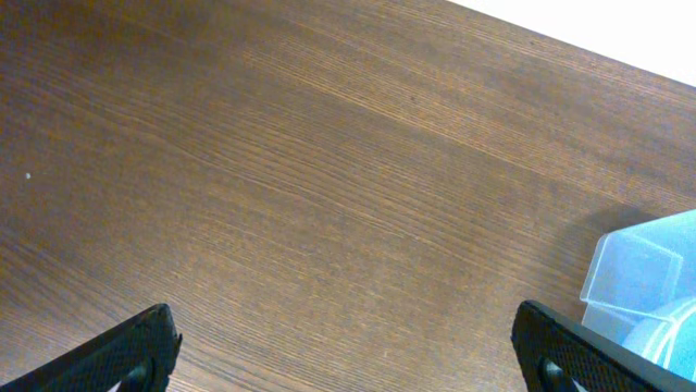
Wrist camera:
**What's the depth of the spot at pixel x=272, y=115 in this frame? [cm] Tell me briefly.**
The depth of the spot at pixel x=272, y=115 is 33.7 cm.

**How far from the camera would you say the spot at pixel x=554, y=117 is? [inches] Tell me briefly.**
From the viewpoint of this photo, the spot at pixel x=554, y=117 is 13.5 in away.

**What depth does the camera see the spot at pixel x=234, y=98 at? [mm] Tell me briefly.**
The z-distance from the camera to the spot at pixel x=234, y=98 is 339 mm.

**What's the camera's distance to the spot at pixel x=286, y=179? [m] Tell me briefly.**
The camera sees the spot at pixel x=286, y=179 at a depth of 0.324 m.

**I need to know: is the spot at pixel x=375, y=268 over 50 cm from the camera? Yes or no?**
no

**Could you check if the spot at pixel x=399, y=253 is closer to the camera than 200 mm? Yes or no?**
no

